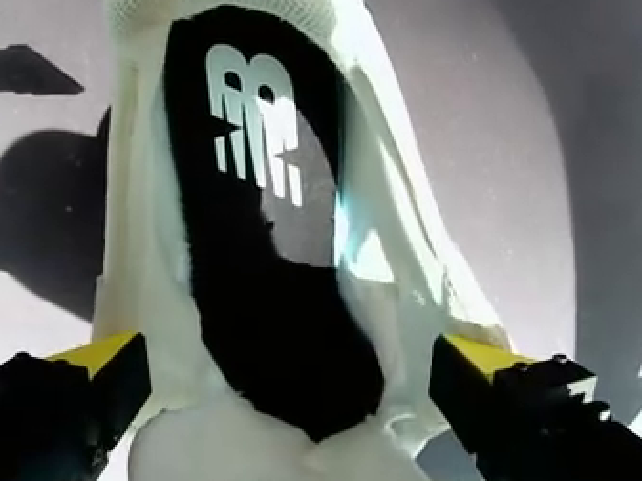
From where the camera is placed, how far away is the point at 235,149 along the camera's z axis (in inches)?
5.32

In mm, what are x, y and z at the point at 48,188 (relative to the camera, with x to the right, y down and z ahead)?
(-138, -23, 171)

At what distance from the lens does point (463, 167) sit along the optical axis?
7.41 inches

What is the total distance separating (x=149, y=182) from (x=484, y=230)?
0.168 m

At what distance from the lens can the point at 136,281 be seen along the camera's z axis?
10.1 centimetres

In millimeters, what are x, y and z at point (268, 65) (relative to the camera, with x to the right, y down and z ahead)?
(-17, -58, 124)

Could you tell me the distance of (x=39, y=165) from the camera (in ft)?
0.545

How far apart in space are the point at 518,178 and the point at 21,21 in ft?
0.885

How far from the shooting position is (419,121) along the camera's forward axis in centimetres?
17.8

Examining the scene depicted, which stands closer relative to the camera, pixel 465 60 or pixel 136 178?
pixel 136 178

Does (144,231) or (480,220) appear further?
(480,220)

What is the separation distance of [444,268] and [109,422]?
0.085 meters

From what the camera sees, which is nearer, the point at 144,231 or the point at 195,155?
the point at 144,231

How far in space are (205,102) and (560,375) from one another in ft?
0.427

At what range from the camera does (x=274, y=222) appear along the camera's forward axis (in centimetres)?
14.7

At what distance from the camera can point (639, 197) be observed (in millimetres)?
210

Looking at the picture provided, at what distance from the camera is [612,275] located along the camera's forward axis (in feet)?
0.751
